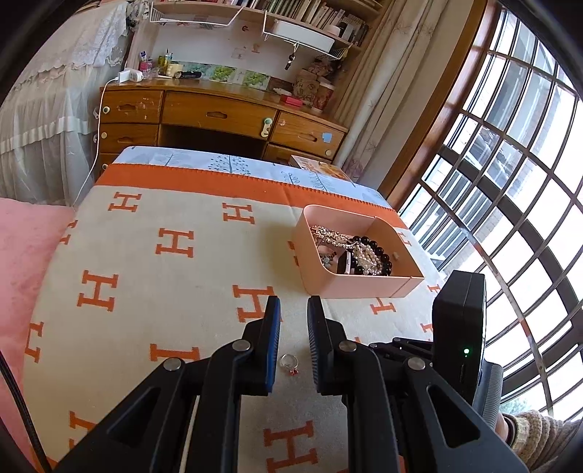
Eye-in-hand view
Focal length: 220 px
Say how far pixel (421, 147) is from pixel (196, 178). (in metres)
0.855 metres.
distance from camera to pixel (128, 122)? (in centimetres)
67.0 centimetres.
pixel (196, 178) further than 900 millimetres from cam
No.
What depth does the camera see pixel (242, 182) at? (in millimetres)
384 millimetres.
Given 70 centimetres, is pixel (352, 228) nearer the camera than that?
Yes.
